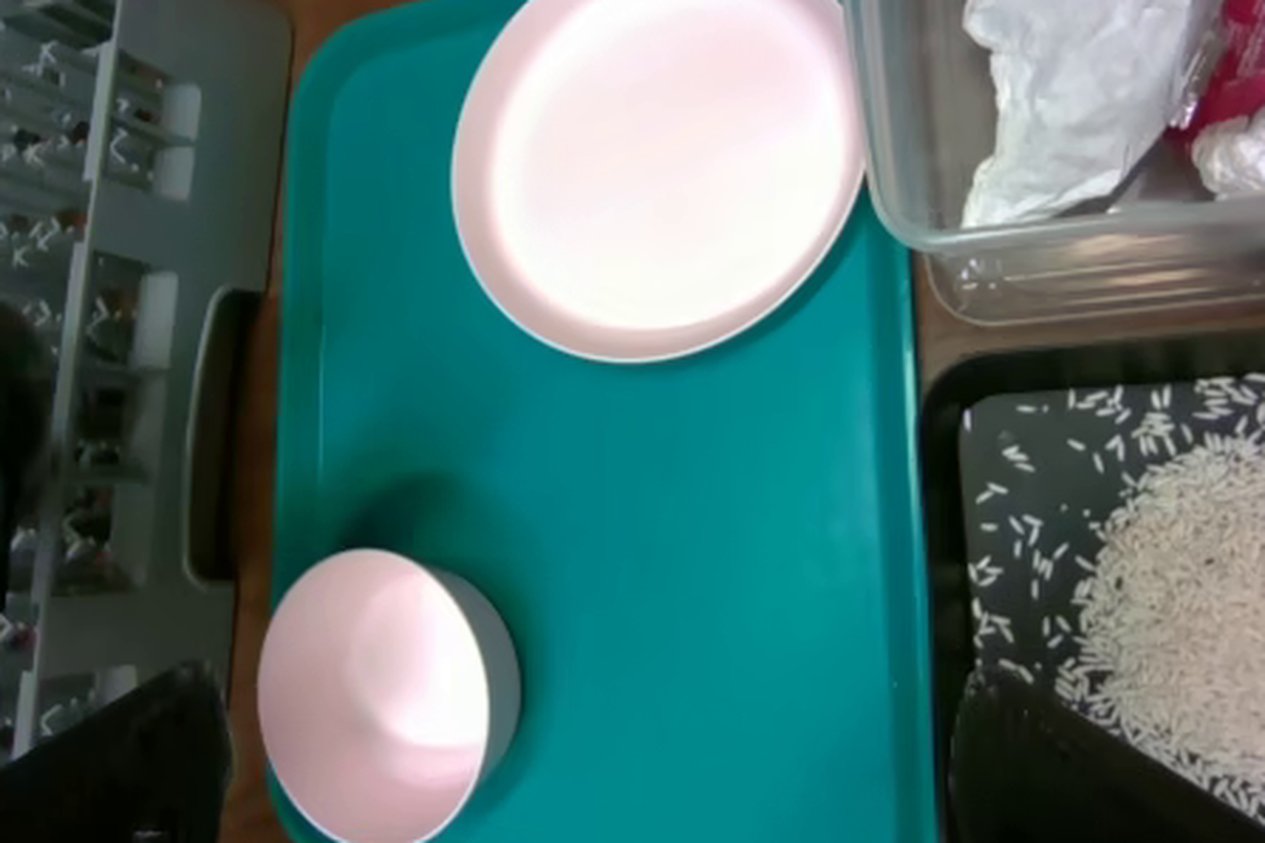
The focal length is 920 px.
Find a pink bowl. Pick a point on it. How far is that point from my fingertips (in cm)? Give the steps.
Where the fingertips would meet: at (584, 715), depth ≈ 9.5 cm
Pink bowl: at (389, 663), depth ≈ 42.0 cm
Forward = object depth - fingertip depth = 42.0 - 9.5 = 32.5 cm
Right of the fingertips ≈ -9.0 cm
Down from the fingertips ≈ 9.6 cm
Total distance = √(forward² + right² + down²) = √(32.5² + (-9.0)² + 9.6²) = 35.1 cm
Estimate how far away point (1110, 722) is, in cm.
30.2
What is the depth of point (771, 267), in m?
0.368
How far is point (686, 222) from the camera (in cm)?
38.7
